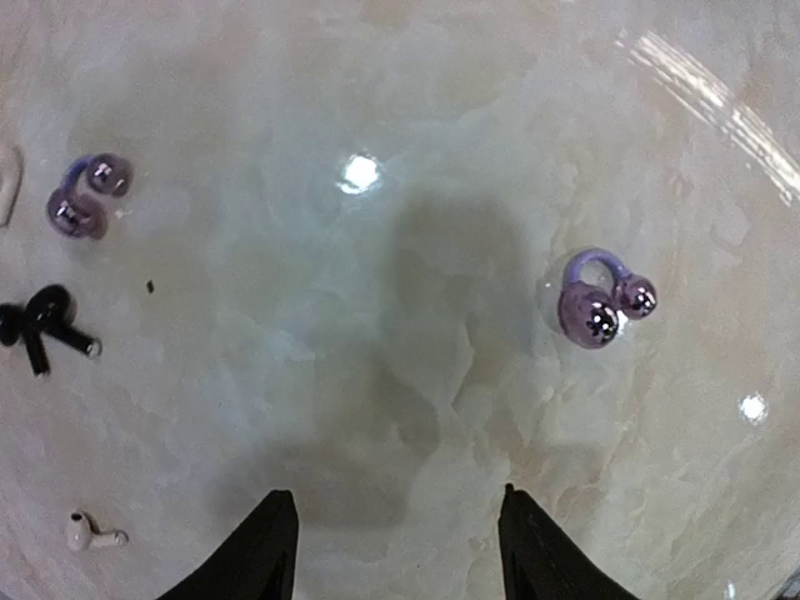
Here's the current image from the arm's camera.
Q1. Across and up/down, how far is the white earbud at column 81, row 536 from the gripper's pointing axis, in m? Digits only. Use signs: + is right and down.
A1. [-0.137, 0.063]

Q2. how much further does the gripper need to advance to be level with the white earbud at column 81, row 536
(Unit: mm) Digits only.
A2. 10

